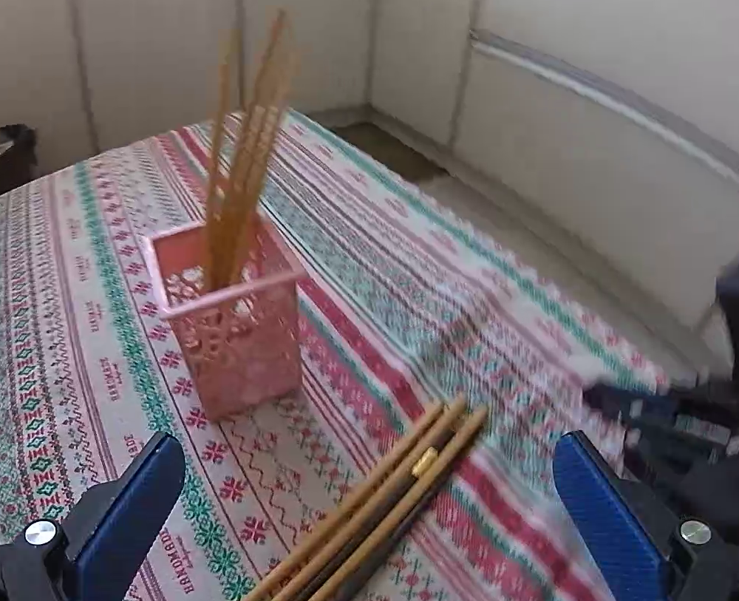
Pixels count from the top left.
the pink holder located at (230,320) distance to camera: 23 centimeters.
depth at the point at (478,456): 27 centimeters.
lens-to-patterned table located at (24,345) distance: 29 centimeters.
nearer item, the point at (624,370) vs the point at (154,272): The point at (154,272).
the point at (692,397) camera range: 19 centimeters.
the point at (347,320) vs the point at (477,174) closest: The point at (347,320).
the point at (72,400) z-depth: 27 centimeters.
